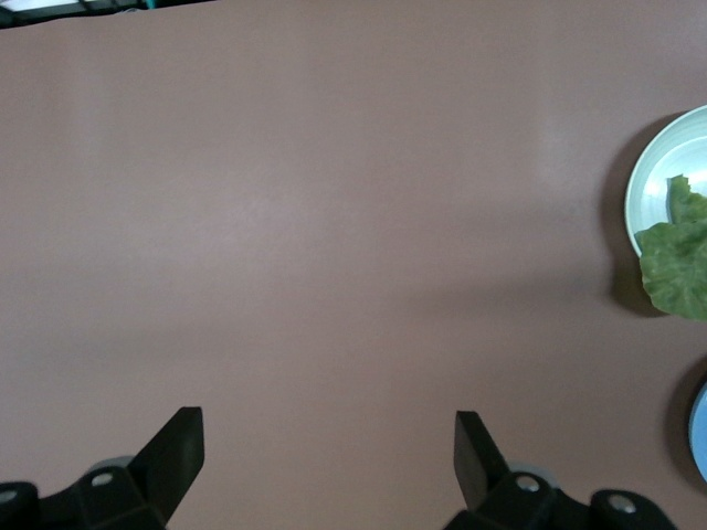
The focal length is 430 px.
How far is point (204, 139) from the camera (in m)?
0.478
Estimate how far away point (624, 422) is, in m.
0.487
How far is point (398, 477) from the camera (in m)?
0.511
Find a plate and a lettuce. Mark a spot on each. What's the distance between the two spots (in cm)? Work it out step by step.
Plate: at (676, 151), depth ≈ 44.4 cm
Lettuce: at (674, 247), depth ≈ 44.0 cm
Gap in the image plane ≈ 10.1 cm
Depth gap = 44.4 − 44.0 = 0.4 cm
Total distance = √(gap in the image plane² + depth gap²) = √(10.1² + 0.4²) = 10.1 cm
